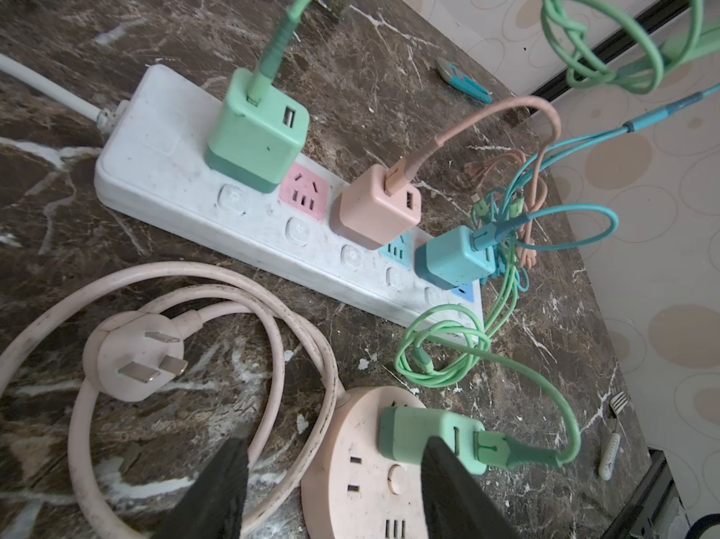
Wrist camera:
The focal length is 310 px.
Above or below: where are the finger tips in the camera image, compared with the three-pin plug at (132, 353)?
The finger tips appear below the three-pin plug at (132, 353) in the camera image.
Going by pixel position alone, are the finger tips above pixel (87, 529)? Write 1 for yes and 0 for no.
1.
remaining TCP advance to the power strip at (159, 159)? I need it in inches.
4.1 inches or so.
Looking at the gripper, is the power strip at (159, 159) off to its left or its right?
Hmm, left.
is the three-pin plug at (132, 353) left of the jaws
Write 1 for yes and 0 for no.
1
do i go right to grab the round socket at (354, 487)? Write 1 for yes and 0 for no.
1
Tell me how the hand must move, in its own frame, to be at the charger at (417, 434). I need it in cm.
It's 4.6 centimetres right, 5.5 centimetres down and 5.1 centimetres forward in the gripper's frame.
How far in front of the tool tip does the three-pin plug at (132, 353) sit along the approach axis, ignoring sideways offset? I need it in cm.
Around 4.5 centimetres forward.
